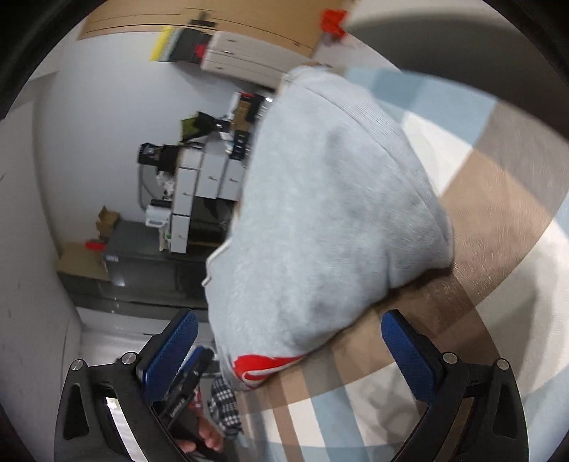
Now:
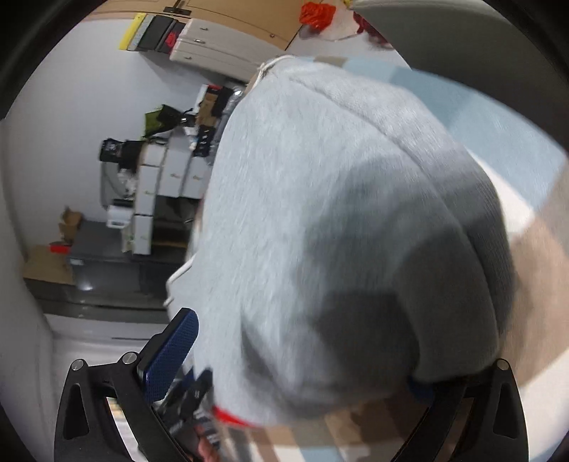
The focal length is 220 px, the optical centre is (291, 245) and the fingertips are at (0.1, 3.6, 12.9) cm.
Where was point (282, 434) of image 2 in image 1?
[296, 386]
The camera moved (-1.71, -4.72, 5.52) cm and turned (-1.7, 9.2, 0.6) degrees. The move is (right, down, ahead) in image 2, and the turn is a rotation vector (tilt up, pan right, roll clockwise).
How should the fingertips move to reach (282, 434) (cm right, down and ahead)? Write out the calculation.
Match in image 1: (296, 386)
Lens distortion: too large to triangulate
Estimated depth ≈ 18.2 cm
Right of the camera ≈ -1.0 cm
Down from the camera ≈ 21.7 cm
From the fingertips = (right, down, depth) - fingertips = (-1.0, 21.7, 18.2) - (0.1, 3.6, 12.9) = (-1.1, 18.1, 5.3) cm
Between the fingers? no
